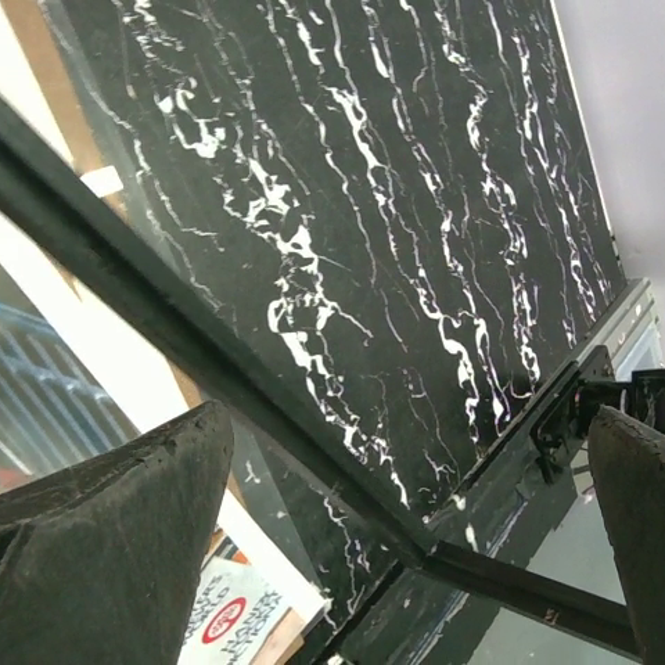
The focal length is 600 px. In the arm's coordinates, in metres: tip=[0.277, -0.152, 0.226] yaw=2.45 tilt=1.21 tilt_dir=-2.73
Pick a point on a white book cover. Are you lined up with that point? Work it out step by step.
White book cover: at (232, 618)
Going straight down, the gripper lands at: (72, 406)
Offset right in the picture ≈ 0.091 m
Offset up in the picture ≈ -0.119 m
Picture right, in the arm's axes = (cos(yaw), sin(yaw)) = (cos(2.45), sin(2.45)) = (-0.770, 0.638)
Picture up, in the arm's axes = (-sin(yaw), cos(yaw)) = (-0.638, -0.770)
Move = offset right × picture right + offset up × picture up = 0.091 × (-0.770, 0.638) + (-0.119) × (-0.638, -0.770) = (0.006, 0.150) m
Goal = tip + move = (0.277, -0.152) + (0.006, 0.150) = (0.283, -0.002) m
Length of the move = √(0.006² + 0.150²) = 0.150 m
Lined up (within 0.02 m)? 0.150 ≥ 0.02, so no
